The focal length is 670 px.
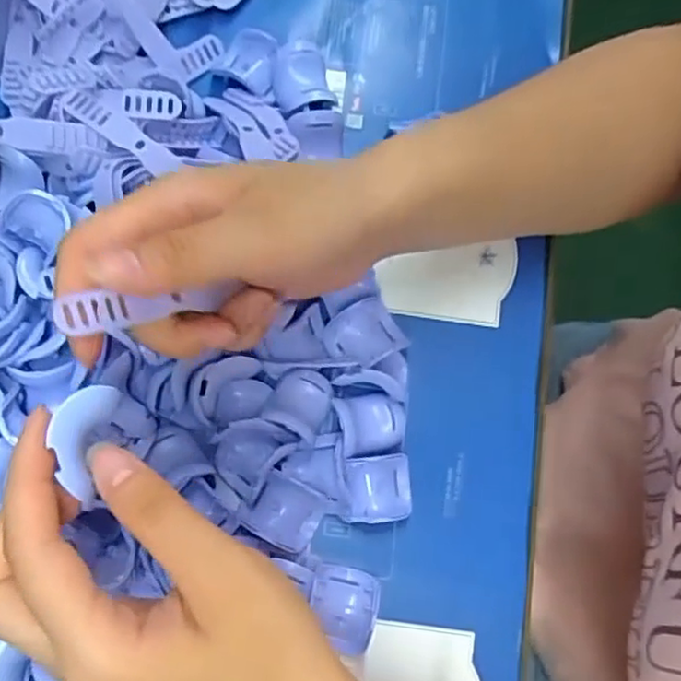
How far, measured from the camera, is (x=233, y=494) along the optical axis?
12.26 inches

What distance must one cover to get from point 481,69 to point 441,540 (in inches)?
10.27

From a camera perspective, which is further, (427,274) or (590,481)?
(590,481)

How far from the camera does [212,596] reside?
186mm

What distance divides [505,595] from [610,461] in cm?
11.6

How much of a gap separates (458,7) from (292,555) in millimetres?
321

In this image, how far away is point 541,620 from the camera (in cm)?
38.3

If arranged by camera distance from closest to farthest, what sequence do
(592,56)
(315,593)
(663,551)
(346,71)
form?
(663,551) → (315,593) → (592,56) → (346,71)

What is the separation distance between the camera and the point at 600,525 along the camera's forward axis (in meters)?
0.38

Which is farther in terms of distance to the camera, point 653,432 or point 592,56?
point 592,56

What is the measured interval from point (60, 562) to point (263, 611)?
60 mm

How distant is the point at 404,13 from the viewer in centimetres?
40.1

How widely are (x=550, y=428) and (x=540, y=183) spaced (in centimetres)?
18.5

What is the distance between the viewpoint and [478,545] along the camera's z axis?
0.33 m

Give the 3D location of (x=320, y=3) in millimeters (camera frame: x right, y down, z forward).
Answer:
(-13, -186, 396)

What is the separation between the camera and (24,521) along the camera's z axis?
176 mm

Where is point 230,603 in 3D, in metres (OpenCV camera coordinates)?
(-0.032, 0.078, 0.187)

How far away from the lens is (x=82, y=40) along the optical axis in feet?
1.15

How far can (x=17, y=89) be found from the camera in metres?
0.35

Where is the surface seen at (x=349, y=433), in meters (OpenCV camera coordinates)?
(0.004, 0.045, 0.311)

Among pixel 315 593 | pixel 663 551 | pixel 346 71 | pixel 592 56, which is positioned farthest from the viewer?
pixel 346 71

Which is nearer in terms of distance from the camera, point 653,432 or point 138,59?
point 653,432

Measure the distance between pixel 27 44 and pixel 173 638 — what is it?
0.32 m
